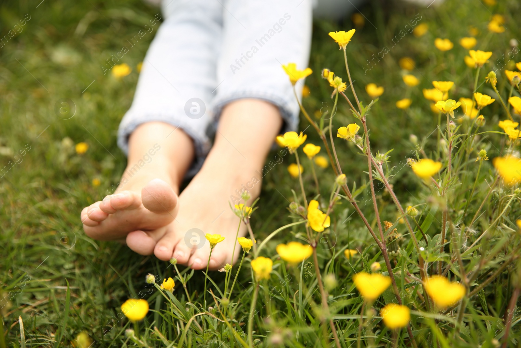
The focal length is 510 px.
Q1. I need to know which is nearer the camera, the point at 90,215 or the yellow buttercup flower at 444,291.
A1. the yellow buttercup flower at 444,291

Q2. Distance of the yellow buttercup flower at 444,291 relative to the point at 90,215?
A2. 31.3 cm

